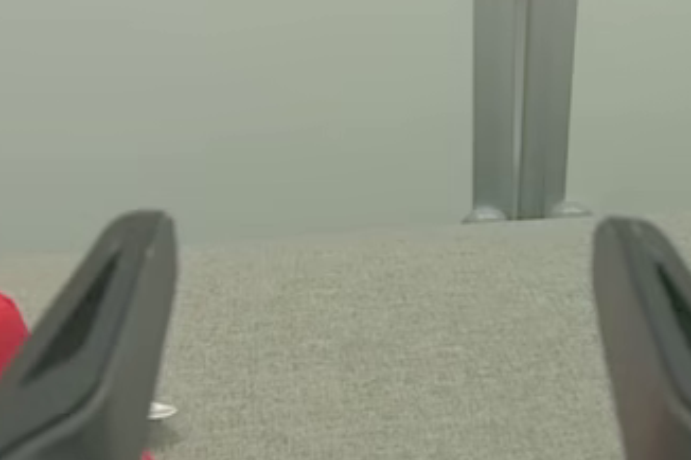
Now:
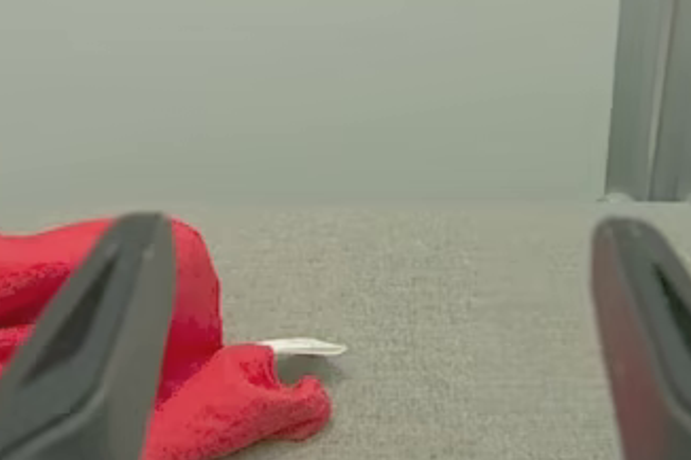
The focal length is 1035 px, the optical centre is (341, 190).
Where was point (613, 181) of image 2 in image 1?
[480, 199]
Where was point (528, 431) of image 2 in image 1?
out of view
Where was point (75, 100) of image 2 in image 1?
out of view
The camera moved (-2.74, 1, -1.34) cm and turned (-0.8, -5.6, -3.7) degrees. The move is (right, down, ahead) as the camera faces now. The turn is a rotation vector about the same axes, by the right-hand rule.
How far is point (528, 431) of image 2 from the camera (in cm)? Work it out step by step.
Match in image 1: out of view, so can't triangulate
Estimated depth ≈ 34.7 cm
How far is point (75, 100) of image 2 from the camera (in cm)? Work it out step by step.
Match in image 1: out of view, so can't triangulate
Estimated depth ≈ 83.4 cm
